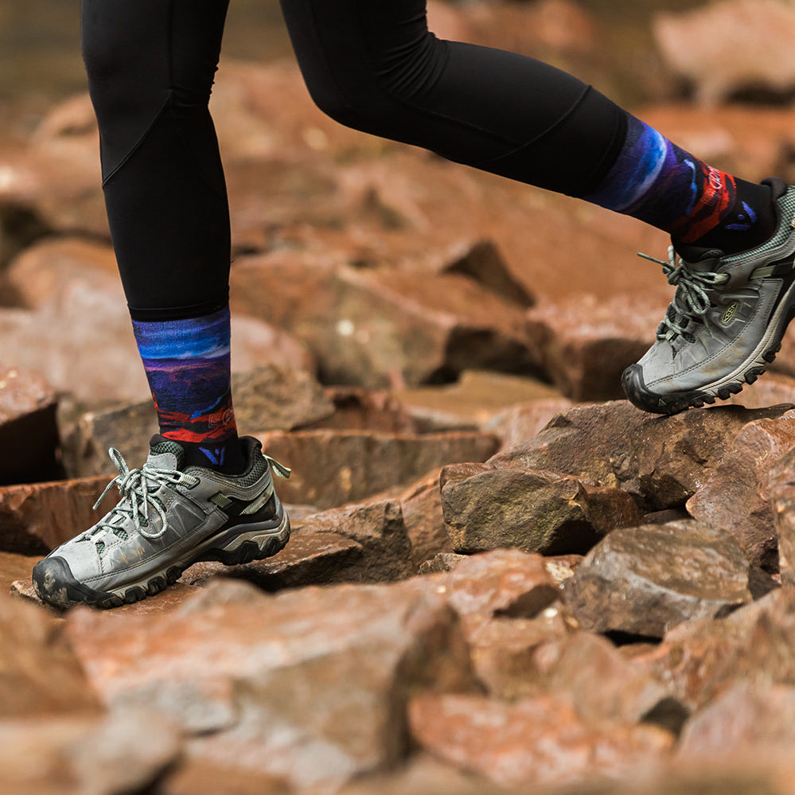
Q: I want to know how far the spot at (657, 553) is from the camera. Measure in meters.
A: The depth is 1.369 m.
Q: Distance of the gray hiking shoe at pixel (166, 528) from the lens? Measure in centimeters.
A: The depth is 154.1 cm.
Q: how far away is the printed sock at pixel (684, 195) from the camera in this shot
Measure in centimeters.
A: Depth: 147.8 cm.
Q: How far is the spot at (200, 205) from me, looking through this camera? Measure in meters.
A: Estimated at 1.476 m.
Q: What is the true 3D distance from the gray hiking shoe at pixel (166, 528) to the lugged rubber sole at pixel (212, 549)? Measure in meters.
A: Roughly 0.064 m.
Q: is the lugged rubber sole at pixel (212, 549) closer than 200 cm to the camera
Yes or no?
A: yes
